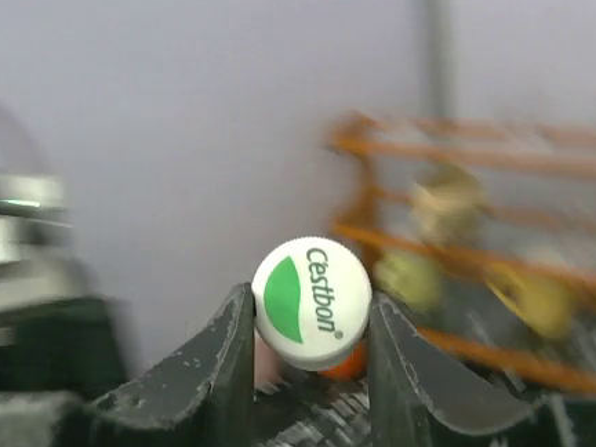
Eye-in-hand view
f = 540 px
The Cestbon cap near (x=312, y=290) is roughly 3.2 cm across.
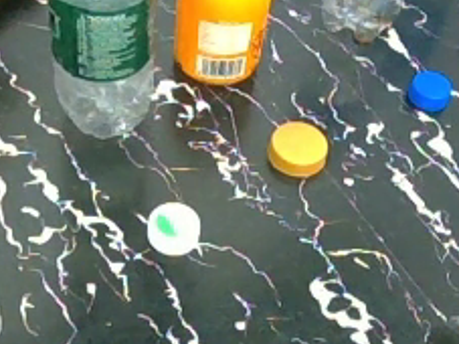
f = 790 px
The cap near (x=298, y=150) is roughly 4.0 cm across.
